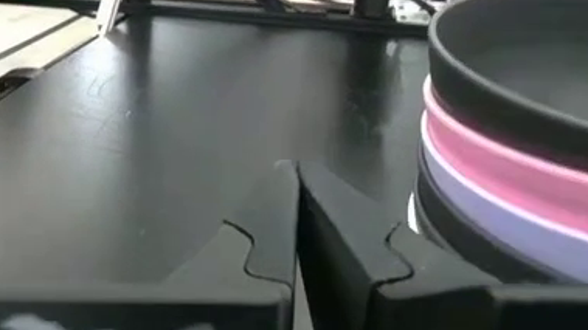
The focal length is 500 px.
What's the forward offset of the top black bowl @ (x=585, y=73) from the fingertips along the tool axis? In mm, please. Format: JSON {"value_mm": 126}
I need to center on the top black bowl. Shift left or right? Format: JSON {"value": "right"}
